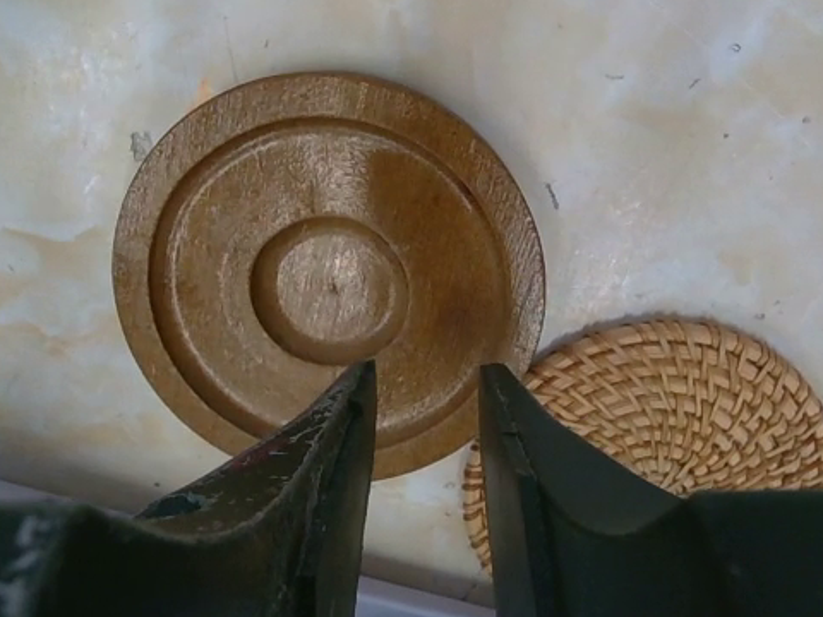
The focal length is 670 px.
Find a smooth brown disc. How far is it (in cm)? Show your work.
Location: (319, 225)
Endpoints: (115, 235), (542, 305)
Size in the image = √((542 - 115)² + (305 - 235)²) = 433 px
True size ≈ 10.8 cm
Depth = focal length × true size / size in the image = 670 × 10.8 / 433 = 16.7 cm
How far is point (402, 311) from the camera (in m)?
0.176
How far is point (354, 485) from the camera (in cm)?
9.9
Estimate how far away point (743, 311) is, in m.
0.182
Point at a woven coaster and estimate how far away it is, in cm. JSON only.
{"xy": [690, 401], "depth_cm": 18.6}
